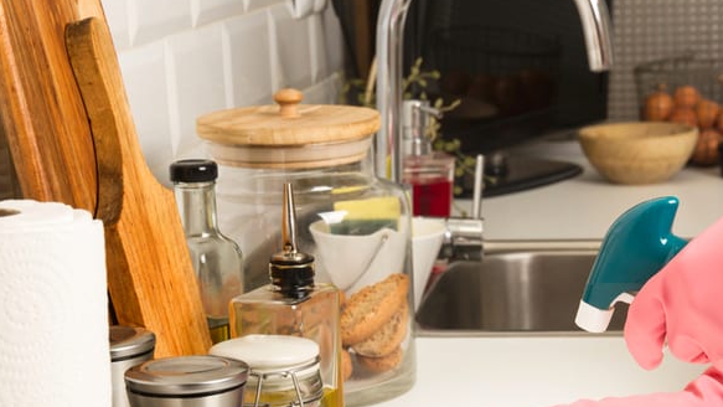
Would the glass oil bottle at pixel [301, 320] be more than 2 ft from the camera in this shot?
Yes
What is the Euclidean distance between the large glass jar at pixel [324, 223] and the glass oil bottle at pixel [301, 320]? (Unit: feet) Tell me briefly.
It's about 0.7 ft.
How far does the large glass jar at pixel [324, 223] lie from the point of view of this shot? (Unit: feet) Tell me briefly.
I'd say 4.7 ft.
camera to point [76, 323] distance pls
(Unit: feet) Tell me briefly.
About 3.1 ft from the camera.
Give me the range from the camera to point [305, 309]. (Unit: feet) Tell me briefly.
Around 4.0 ft.
